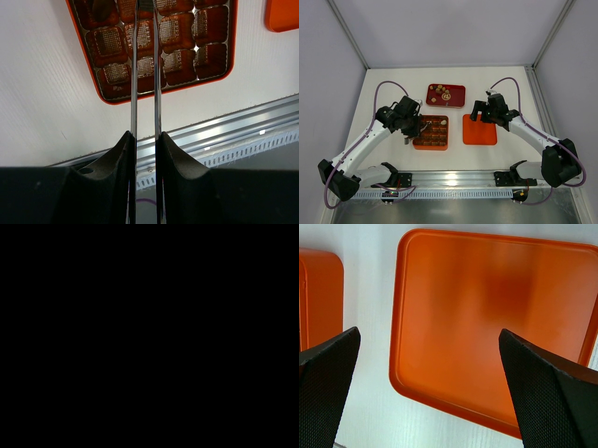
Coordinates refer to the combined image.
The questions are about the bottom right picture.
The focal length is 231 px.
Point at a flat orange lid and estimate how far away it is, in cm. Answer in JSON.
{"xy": [497, 318], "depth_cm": 21.6}
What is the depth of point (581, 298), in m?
0.186
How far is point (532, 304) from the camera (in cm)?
20.1
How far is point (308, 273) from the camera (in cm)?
23.1
